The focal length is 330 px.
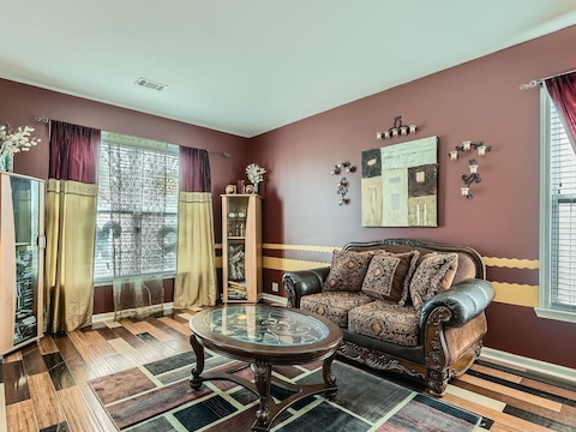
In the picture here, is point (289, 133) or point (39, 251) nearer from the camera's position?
point (39, 251)

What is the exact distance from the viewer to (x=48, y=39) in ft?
9.15

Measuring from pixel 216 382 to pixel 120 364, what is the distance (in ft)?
3.05

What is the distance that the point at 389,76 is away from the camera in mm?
3260

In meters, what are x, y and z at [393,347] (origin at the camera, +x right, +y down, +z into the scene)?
(0.76, 0.95, 2.32)

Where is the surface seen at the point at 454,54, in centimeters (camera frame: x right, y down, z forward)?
(143, -138, 281)

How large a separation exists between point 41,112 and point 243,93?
2102 millimetres

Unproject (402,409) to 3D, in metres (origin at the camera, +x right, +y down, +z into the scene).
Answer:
(0.72, 1.21, 2.00)

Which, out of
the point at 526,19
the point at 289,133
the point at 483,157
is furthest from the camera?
the point at 289,133

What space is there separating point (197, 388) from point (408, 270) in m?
1.92

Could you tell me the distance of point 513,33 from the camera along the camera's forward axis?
249 cm

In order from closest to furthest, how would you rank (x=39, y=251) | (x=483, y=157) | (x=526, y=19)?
(x=526, y=19) → (x=483, y=157) → (x=39, y=251)

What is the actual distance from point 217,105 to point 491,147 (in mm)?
2977

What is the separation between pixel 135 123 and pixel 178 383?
3.22 metres

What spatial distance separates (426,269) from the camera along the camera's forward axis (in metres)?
2.62

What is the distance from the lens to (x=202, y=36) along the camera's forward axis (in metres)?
2.67

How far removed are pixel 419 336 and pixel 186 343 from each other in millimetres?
2164

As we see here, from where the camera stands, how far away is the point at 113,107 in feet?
13.7

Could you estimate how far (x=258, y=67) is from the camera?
315 cm

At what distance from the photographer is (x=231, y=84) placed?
11.5 feet

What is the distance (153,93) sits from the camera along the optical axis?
3.79 meters

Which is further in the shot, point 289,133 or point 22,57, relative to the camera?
point 289,133

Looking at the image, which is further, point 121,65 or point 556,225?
point 121,65
